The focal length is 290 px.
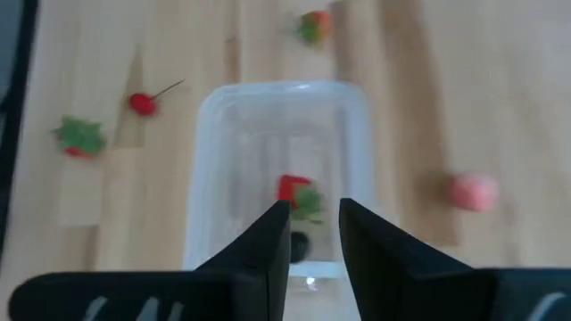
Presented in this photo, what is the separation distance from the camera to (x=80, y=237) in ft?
0.867

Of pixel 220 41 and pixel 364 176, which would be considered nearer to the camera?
pixel 364 176

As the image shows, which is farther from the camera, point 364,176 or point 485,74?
point 485,74

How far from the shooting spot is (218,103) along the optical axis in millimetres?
219

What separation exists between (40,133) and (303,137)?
0.267m

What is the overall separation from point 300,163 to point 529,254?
0.623 ft

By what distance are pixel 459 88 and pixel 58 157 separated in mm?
381

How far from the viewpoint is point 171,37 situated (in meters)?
0.294

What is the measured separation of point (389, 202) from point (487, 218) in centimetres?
7.6

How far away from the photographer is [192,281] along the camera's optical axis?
35 millimetres

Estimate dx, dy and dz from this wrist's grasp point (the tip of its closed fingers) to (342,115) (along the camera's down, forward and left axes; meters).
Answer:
(-0.054, 0.113, -0.029)

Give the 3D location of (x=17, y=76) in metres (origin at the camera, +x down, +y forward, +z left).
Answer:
(-0.092, 0.307, 0.292)

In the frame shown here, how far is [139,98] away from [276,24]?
148mm

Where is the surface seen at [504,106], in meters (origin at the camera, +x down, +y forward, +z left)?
(-0.047, 0.242, -0.180)

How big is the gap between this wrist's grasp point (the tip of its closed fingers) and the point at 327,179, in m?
0.140

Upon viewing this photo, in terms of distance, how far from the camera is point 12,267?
0.873ft

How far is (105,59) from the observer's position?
299mm

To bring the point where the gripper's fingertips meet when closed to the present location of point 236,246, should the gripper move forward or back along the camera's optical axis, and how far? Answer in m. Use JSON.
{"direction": "back", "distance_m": 0.040}

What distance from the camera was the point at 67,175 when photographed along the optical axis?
278mm

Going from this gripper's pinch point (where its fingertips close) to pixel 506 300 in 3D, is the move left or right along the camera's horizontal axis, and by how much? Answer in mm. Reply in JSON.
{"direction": "right", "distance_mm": 17}

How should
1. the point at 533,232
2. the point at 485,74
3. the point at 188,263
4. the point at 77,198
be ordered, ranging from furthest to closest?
1. the point at 77,198
2. the point at 485,74
3. the point at 533,232
4. the point at 188,263

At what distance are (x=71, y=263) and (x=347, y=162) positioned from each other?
263 millimetres

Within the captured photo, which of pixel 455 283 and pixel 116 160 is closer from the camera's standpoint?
pixel 455 283

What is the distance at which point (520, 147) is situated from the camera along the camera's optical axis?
9.24 inches

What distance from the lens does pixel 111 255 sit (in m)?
0.257

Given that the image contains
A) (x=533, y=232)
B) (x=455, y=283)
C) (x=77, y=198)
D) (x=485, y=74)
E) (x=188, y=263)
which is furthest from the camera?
(x=77, y=198)

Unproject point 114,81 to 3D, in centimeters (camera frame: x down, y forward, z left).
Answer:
(-8.2, 29.2, 17.9)
